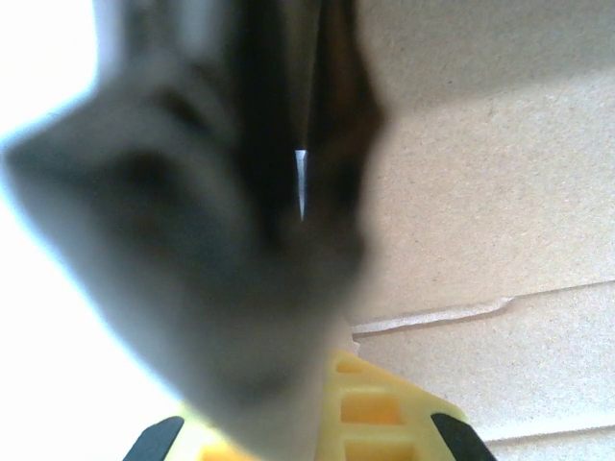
Prompt: Quick one: depth of the spot at pixel (455, 340)? No need to be exact. Tell me briefly.
Response: Somewhere near 15 centimeters.

Prompt: For this image, is the camera closer to the spot at pixel (406, 397) or not, when compared with the spot at pixel (531, 321)? True or false?
Response: True

Prompt: Can you tell how far the spot at pixel (508, 377) is from the camera? No need to be exact. Tell me briefly.
Response: About 14 centimeters from the camera.

